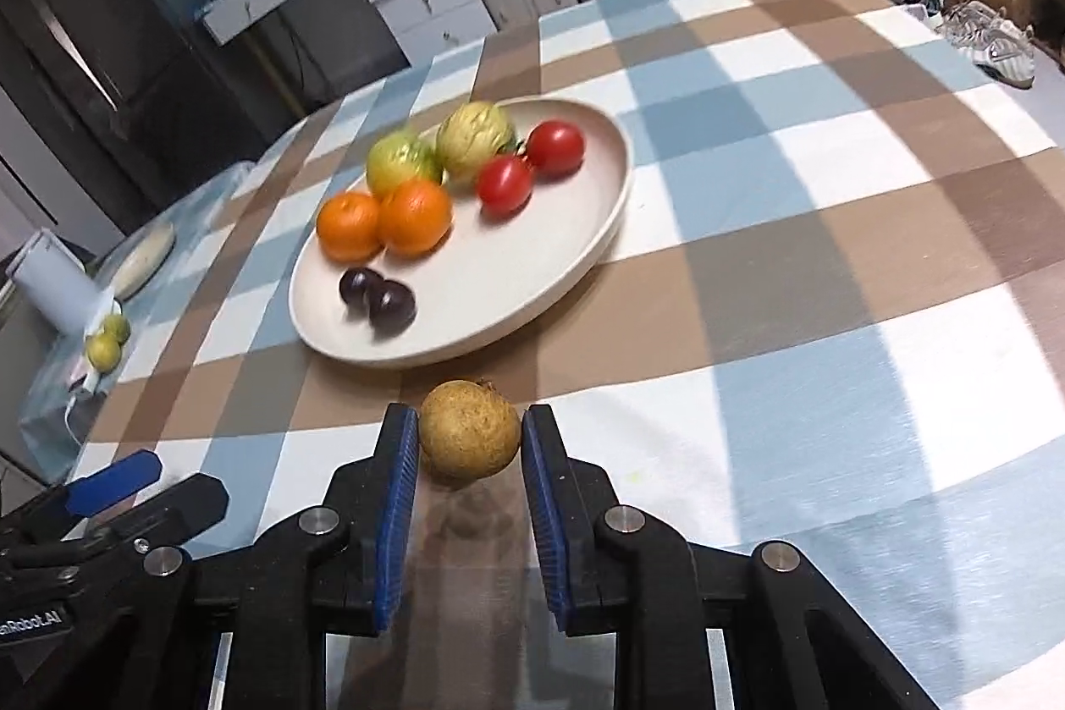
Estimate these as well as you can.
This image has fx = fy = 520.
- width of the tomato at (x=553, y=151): 33 millimetres
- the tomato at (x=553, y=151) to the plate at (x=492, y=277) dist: 79 millimetres
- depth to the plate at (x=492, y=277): 252 millimetres
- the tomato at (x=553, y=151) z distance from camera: 271 millimetres
